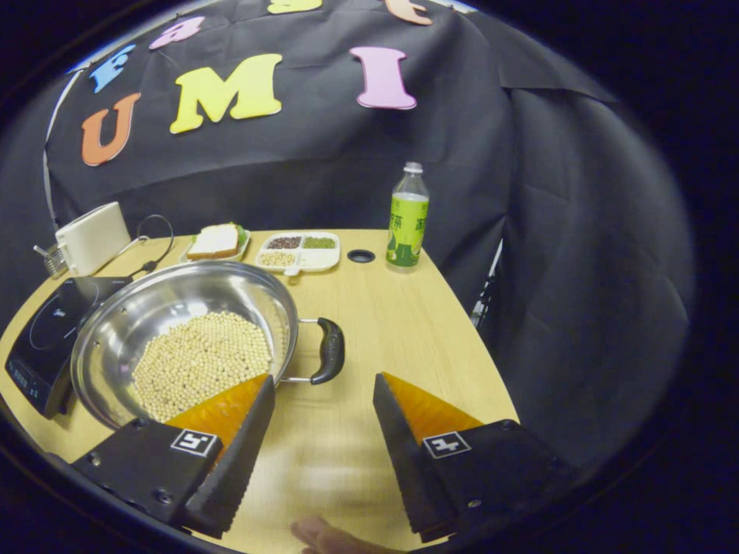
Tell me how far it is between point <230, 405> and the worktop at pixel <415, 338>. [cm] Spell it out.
twenty-four centimetres
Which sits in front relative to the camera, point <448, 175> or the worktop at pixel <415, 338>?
the worktop at pixel <415, 338>
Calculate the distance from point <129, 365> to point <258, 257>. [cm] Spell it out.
thirty-two centimetres
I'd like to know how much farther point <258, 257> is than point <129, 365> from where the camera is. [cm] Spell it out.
twenty-seven centimetres
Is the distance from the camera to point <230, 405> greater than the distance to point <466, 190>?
nope
